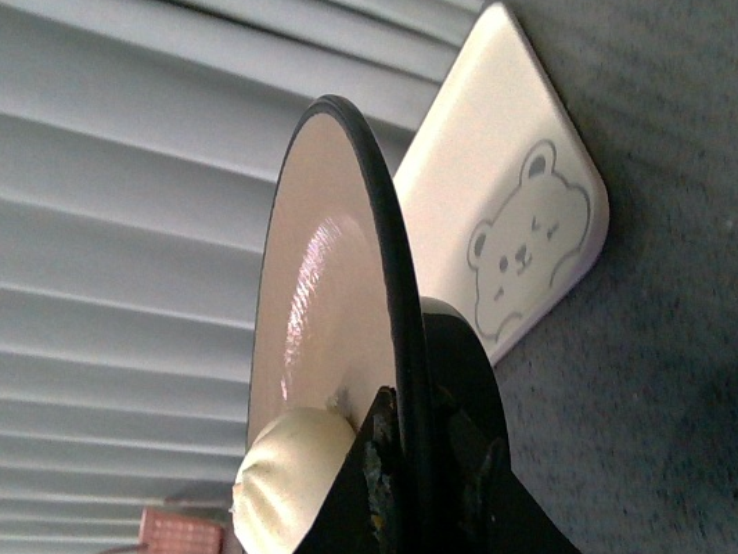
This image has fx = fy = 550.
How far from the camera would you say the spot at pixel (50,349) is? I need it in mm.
The spot at pixel (50,349) sits about 776 mm away.

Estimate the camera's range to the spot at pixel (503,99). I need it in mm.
Roughly 393 mm from the viewpoint.

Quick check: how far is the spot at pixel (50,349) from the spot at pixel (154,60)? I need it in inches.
Somewhere around 19.0 in.

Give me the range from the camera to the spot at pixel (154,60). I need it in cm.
Roughly 50.8 cm.

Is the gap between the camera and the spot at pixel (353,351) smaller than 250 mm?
yes

